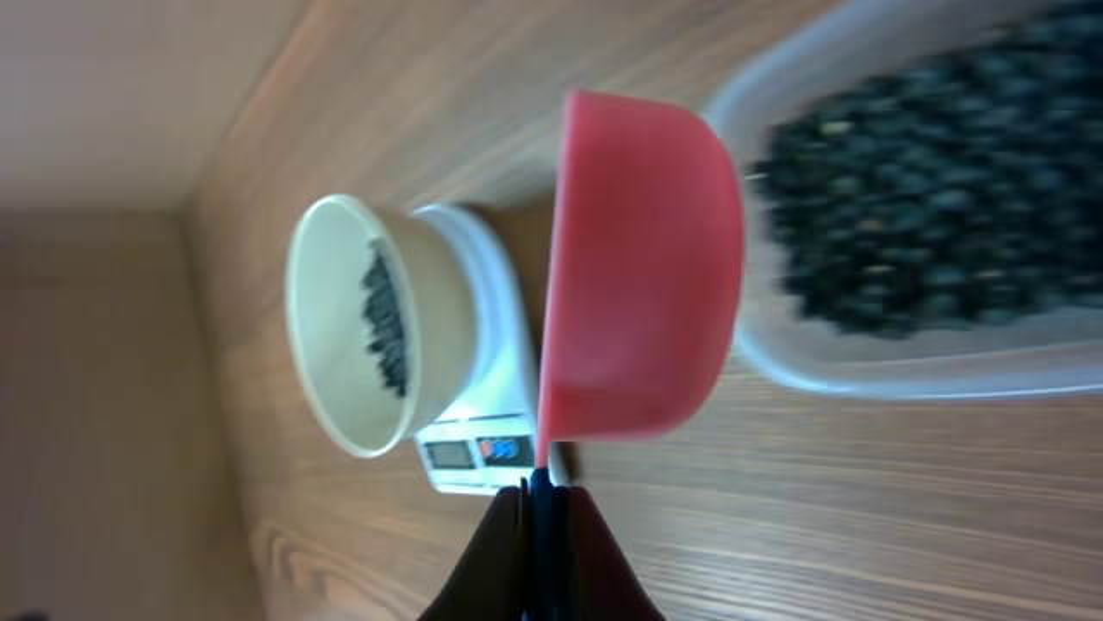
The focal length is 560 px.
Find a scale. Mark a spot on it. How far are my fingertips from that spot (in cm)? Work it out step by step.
Where the fingertips would meet: pixel (544, 514), depth ≈ 9.5 cm
Scale: pixel (476, 445), depth ≈ 41.5 cm
Ahead = object depth − fingertip depth = 41.5 − 9.5 = 32.0 cm
Right of the fingertips ≈ -5.1 cm
Down from the fingertips ≈ 6.7 cm
Straight-line distance = √(ahead² + right² + down²) = √(32.0² + (-5.1)² + 6.7²) = 33.1 cm
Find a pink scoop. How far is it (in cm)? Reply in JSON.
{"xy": [648, 206], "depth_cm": 8.9}
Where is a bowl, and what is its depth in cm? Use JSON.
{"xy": [366, 416], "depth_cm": 40.0}
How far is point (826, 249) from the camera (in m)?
0.213
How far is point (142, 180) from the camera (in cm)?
83.6
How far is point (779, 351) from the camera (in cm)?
19.7
